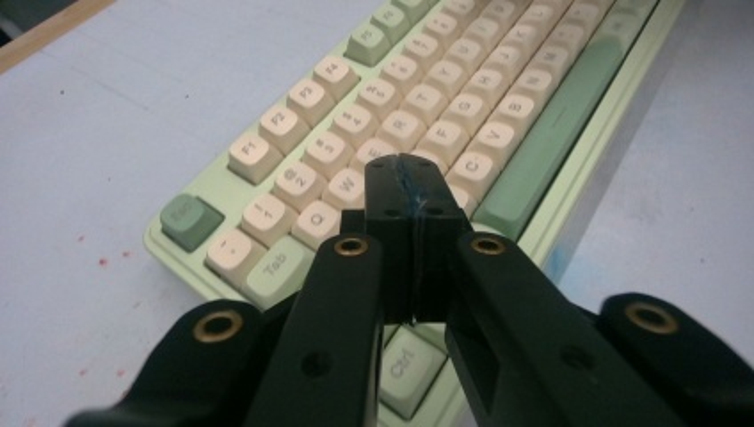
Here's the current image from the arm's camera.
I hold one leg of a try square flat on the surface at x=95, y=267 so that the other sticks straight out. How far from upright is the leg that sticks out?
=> Approximately 0°.
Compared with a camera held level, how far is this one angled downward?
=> Approximately 57°.
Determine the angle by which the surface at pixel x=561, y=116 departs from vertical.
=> Approximately 87°.
